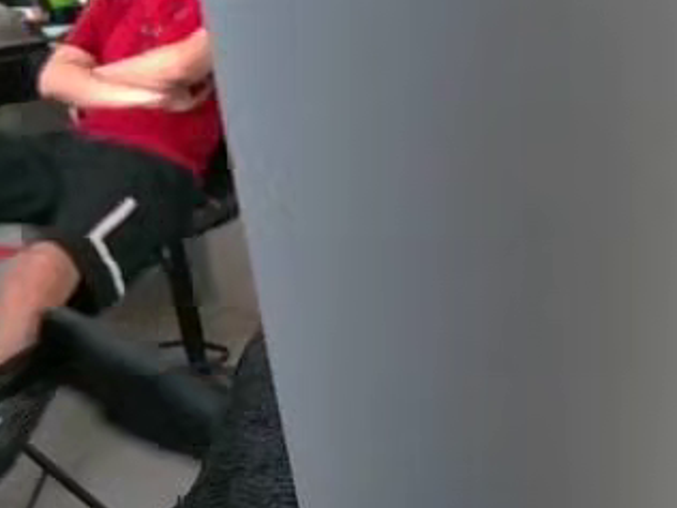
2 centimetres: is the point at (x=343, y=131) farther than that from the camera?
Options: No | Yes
Yes
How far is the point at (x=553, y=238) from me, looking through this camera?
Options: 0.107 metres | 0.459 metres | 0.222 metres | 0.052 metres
0.052 metres
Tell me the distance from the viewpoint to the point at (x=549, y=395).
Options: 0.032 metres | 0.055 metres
0.055 metres
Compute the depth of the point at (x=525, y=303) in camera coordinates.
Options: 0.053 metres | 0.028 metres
0.053 metres
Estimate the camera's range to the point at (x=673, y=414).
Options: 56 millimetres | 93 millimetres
56 millimetres
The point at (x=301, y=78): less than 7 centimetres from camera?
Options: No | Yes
Yes
